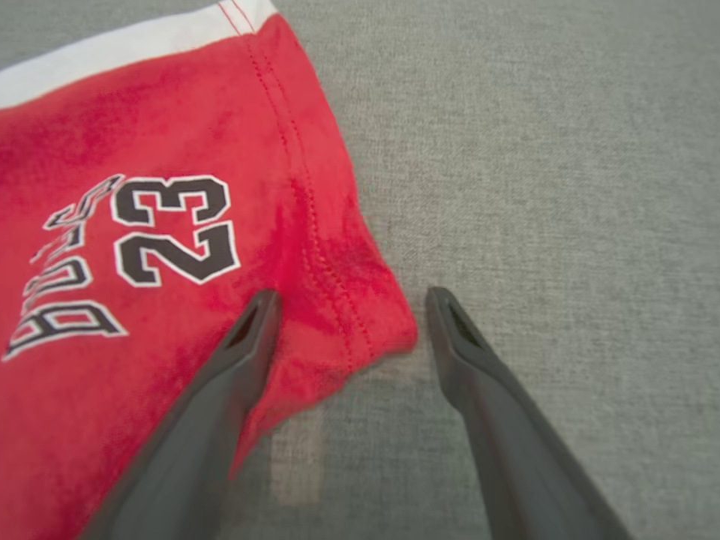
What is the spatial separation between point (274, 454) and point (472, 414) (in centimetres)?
5.3

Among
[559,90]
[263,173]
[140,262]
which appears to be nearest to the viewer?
[140,262]

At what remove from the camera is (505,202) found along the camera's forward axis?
0.125 meters

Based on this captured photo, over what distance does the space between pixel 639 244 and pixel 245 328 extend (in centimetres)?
12.3

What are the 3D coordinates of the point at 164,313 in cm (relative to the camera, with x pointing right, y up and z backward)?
(-5.0, -1.1, -9.2)

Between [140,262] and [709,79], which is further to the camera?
[709,79]

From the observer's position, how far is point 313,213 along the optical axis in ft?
0.364

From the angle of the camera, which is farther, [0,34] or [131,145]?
[0,34]

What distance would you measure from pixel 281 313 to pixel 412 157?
0.072 meters

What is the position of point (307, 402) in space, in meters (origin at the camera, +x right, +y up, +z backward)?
(-0.014, -0.036, -0.099)

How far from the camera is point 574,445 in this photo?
100 mm

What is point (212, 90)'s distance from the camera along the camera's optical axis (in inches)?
4.95

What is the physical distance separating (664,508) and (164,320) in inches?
5.40

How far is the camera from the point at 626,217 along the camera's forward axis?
0.124 metres

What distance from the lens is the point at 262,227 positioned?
0.355 feet

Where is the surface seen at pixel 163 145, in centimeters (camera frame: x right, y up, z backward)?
(-6.4, 4.1, -11.6)

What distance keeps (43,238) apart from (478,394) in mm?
127

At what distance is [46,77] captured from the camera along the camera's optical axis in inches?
4.58

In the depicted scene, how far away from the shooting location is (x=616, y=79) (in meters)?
0.150

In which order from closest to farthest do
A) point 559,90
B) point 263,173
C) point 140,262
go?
point 140,262, point 263,173, point 559,90

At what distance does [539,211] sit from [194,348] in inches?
4.43

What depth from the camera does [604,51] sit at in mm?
157

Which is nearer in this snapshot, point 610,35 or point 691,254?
point 691,254
